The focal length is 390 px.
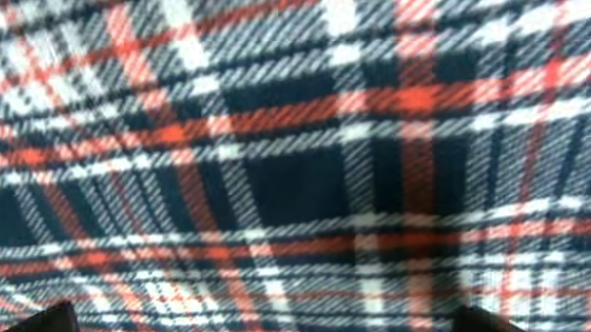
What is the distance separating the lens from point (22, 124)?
0.280ft

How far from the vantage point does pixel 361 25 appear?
0.06m

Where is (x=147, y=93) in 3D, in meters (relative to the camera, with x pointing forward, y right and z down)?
(0.076, -0.029, -0.014)

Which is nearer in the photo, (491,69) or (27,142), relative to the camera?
(491,69)

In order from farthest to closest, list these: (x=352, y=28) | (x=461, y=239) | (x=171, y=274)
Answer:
(x=171, y=274) > (x=461, y=239) > (x=352, y=28)

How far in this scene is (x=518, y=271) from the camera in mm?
90

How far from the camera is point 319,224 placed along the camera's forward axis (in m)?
0.09

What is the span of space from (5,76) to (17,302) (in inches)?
3.65

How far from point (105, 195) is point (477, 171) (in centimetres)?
8.4

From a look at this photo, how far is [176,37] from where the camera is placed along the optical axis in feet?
0.23

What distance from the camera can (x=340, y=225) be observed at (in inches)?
3.53

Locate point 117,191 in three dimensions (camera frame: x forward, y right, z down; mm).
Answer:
(93, -44, 6)

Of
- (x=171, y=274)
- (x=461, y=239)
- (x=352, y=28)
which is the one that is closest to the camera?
(x=352, y=28)

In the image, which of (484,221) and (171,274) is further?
(171,274)

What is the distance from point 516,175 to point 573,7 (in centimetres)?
3.0

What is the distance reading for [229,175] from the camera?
0.281 feet

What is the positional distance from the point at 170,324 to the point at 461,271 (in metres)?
0.09

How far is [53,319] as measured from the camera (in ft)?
0.26

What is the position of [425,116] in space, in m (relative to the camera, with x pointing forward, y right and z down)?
(0.071, 0.023, -0.009)

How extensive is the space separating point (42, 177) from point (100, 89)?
34 mm

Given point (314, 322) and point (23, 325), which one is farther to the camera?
point (314, 322)

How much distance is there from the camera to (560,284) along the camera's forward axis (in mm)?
90
